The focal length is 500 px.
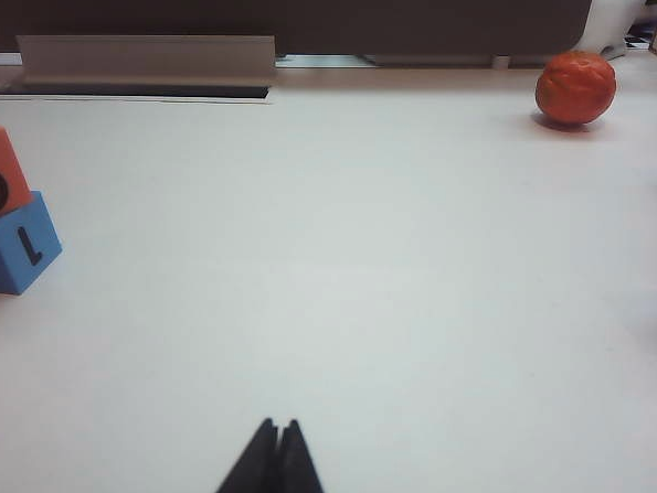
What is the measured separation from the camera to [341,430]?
9.68 inches

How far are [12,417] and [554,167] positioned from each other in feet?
1.514

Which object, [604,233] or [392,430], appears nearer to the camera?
[392,430]

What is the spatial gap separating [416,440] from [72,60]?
725 mm

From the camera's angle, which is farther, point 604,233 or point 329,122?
point 329,122

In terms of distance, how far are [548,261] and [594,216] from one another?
8.2 centimetres

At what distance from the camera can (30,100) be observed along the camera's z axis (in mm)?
645

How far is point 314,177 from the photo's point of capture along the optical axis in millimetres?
464

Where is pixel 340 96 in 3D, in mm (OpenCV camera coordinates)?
(16, -193, 645)

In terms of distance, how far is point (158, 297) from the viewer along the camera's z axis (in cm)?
32.8

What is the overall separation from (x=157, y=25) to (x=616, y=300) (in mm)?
675

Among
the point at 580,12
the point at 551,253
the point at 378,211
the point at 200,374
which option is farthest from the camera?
the point at 580,12

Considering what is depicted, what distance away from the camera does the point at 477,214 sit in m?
0.407

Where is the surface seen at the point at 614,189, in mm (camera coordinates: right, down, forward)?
(248, -50, 437)

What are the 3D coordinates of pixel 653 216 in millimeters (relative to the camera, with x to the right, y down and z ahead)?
(258, -24, 401)

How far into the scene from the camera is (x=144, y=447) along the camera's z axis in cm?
24.0

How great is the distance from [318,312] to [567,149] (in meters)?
0.339

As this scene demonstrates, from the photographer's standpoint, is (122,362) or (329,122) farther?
(329,122)

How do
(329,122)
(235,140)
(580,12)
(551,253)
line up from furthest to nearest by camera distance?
(580,12)
(329,122)
(235,140)
(551,253)

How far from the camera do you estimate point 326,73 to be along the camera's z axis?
727 millimetres

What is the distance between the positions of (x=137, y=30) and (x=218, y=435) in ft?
2.156

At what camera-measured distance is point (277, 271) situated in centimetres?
34.9

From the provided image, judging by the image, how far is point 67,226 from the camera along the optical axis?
400 millimetres
